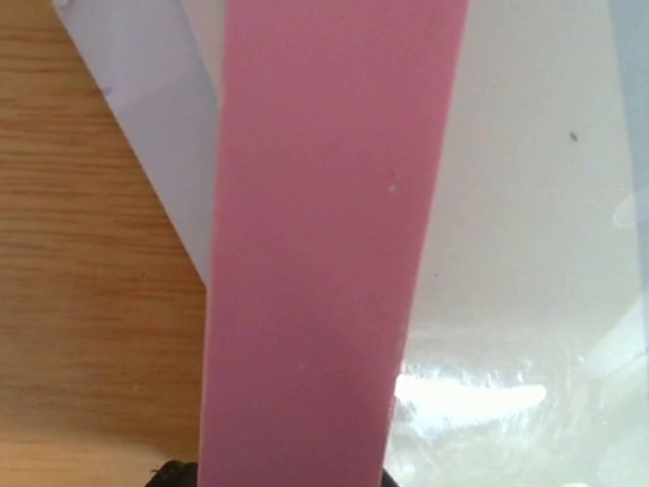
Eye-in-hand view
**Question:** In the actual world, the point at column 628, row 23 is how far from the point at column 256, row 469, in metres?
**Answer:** 0.078

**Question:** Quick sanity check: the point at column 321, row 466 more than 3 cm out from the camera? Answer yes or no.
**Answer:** yes

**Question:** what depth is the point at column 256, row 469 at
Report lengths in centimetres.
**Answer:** 6.6

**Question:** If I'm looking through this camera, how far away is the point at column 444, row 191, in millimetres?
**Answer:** 93

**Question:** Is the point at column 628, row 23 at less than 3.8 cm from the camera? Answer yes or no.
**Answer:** no

